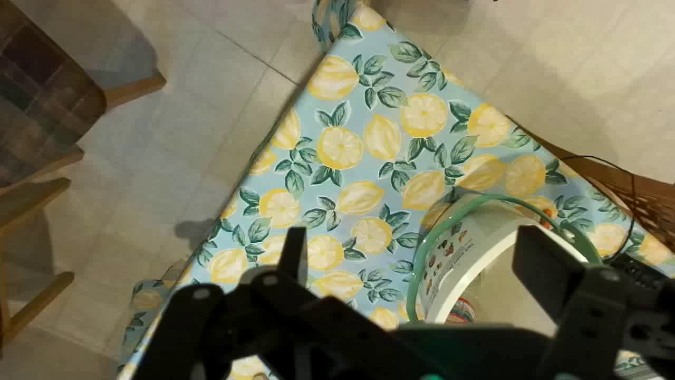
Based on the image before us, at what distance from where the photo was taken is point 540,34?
135.6 centimetres

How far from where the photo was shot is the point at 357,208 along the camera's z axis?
2.358 ft

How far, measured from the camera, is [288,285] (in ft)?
0.37

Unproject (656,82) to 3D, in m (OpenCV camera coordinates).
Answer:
(1.163, -0.405, 1.422)

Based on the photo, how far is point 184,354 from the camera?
0.09 m

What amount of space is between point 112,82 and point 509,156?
1.34m

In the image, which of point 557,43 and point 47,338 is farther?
point 47,338

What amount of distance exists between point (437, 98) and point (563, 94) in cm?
105.9

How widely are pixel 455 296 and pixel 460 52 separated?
1.09 metres

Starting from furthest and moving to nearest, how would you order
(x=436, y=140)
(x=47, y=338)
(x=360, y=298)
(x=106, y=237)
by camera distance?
(x=47, y=338), (x=106, y=237), (x=360, y=298), (x=436, y=140)

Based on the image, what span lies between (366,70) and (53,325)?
1926mm

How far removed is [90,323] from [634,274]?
2.03m

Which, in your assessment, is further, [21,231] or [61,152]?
[21,231]

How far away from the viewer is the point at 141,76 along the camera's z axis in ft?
4.49

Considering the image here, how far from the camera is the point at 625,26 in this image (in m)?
1.35

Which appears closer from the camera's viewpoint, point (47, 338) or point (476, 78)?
point (476, 78)

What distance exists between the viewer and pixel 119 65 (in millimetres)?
1351

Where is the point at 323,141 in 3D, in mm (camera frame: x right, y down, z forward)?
(-28, -89, 665)

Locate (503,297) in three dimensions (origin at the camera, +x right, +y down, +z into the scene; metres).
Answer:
(0.304, 0.195, 0.718)

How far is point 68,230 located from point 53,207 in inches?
4.32

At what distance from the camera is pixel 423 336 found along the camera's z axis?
0.09 meters

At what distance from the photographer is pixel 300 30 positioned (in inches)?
52.63

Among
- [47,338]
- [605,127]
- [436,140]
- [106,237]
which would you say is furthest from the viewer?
[47,338]
